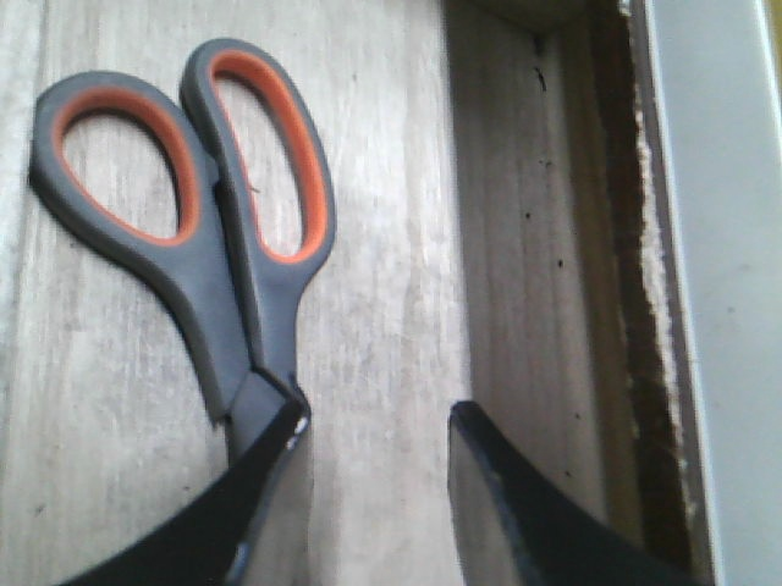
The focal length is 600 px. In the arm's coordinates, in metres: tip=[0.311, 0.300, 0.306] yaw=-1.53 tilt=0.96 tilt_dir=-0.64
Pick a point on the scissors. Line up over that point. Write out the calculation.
Scissors: pixel (232, 292)
Where the gripper would land: (234, 462)
Gap right in the image ≈ -0.008 m
Gap up in the image ≈ 0.045 m
Image right, in the arm's axes = (cos(yaw), sin(yaw)) = (cos(-1.53), sin(-1.53)) = (0.041, -0.999)
Image up, in the arm's axes = (-sin(yaw), cos(yaw)) = (0.999, 0.041)
Move = gap right × image right + gap up × image up = -0.008 × (0.041, -0.999) + 0.045 × (0.999, 0.041) = (0.045, 0.010) m
Target = tip + move = (0.311, 0.300) + (0.045, 0.010) = (0.356, 0.310) m
Distance to move = √(0.045² + 0.010²) = 0.046 m
Lined up before moving (within 0.02 m)? 0.046 ≥ 0.02, so no
